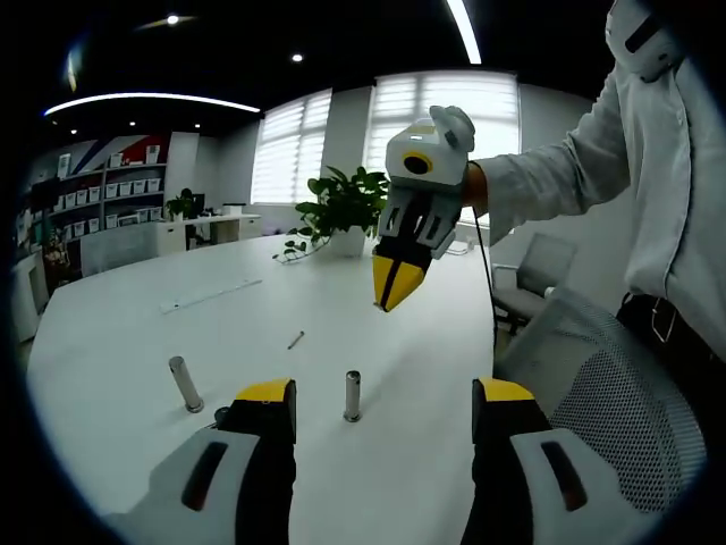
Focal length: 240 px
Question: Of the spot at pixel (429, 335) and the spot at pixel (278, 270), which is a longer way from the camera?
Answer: The spot at pixel (278, 270).

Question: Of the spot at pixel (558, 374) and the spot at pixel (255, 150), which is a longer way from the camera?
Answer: The spot at pixel (255, 150).

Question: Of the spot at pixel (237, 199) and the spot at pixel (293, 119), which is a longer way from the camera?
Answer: The spot at pixel (237, 199).

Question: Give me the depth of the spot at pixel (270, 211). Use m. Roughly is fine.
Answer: ~3.5 m.

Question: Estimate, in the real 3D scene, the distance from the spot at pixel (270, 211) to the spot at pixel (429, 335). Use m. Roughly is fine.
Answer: ~3.7 m.

